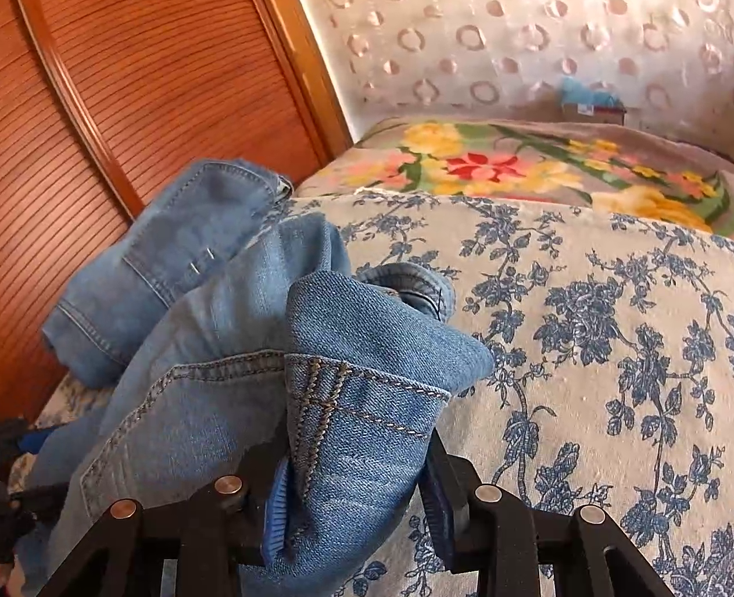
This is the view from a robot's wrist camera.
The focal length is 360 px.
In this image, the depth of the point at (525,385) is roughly 15.7 cm.
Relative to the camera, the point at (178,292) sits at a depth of 27.8 cm.
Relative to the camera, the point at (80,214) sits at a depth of 61.1 cm.
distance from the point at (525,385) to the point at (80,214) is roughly 89.6 cm
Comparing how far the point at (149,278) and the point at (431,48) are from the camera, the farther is the point at (431,48).
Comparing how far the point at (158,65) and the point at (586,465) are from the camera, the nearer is the point at (586,465).
